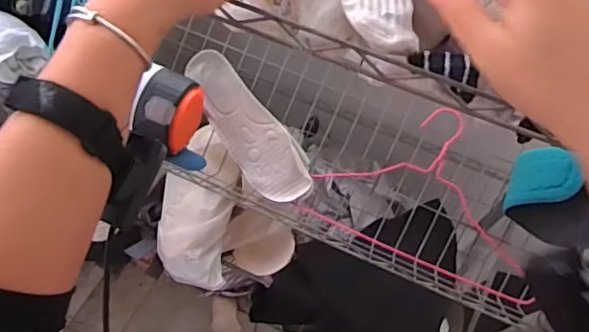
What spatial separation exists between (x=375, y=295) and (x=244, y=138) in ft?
1.146

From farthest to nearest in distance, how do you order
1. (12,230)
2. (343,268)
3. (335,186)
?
(335,186)
(343,268)
(12,230)

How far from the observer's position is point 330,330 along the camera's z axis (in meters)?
0.924

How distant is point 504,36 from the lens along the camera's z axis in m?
0.307

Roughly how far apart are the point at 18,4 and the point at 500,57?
1.930ft

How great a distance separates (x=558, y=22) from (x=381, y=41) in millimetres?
133

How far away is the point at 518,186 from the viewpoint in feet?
2.297

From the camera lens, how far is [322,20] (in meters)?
0.422

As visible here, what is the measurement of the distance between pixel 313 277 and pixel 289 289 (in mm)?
66

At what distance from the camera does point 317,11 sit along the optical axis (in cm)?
42.5

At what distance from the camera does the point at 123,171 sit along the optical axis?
0.358 m

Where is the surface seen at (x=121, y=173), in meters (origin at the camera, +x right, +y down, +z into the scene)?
(-0.117, 0.006, 0.358)

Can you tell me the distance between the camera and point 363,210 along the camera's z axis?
104.7 cm

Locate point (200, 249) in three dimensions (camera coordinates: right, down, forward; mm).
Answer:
(-161, 143, 896)

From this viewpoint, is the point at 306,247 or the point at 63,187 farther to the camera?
the point at 306,247

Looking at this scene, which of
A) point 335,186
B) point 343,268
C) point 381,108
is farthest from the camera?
point 335,186

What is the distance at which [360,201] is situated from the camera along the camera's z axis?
1.046 meters

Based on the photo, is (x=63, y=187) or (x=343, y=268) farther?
(x=343, y=268)

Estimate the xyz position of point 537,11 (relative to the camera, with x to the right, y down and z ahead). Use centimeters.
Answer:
(12.2, -7.6, 29.2)

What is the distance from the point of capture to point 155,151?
15.19 inches

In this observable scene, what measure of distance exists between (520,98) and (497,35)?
3.6cm

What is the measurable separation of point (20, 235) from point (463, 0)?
283 millimetres

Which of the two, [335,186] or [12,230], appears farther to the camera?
[335,186]
